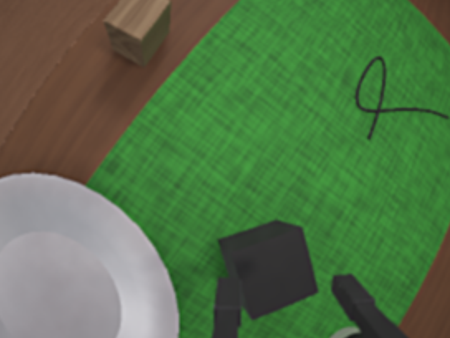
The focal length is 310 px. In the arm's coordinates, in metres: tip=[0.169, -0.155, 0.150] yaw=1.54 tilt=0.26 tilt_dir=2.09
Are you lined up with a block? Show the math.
Block: pixel (270, 265)
Going straight down, the gripper lands at: (224, 236)
Offset right in the image ~ 0.021 m
Offset up in the image ~ -0.012 m
Image right, in the arm's axes = (cos(yaw), sin(yaw)) = (cos(1.54), sin(1.54)) = (0.031, 1.000)
Image up, in the arm's axes = (-sin(yaw), cos(yaw)) = (-1.000, 0.031)
Move = offset right * image right + offset up * image up = 0.021 * (0.031, 1.000) + (-0.012) * (-1.000, 0.031) = (0.013, 0.021) m
Target = tip + move = (0.169, -0.155) + (0.013, 0.021) = (0.182, -0.134) m
Length of the move = sqrt(0.013**2 + 0.021**2) = 0.025 m
Lined up (within 0.02 m)? 0.025 >= 0.02, so no
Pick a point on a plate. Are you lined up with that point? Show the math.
Plate: pixel (58, 295)
Going straight down, the gripper lands at: (224, 236)
Offset right in the image ~ -0.138 m
Offset up in the image ~ -0.056 m
Image right, in the arm's axes = (cos(yaw), sin(yaw)) = (cos(1.54), sin(1.54)) = (0.031, 1.000)
Image up, in the arm's axes = (-sin(yaw), cos(yaw)) = (-1.000, 0.031)
Move = offset right * image right + offset up * image up = -0.138 * (0.031, 1.000) + (-0.056) * (-1.000, 0.031) = (0.052, -0.140) m
Target = tip + move = (0.169, -0.155) + (0.052, -0.140) = (0.221, -0.295) m
Length of the move = sqrt(0.052**2 + (-0.140)**2) = 0.149 m
Lined up (within 0.02 m)? 0.149 >= 0.02, so no
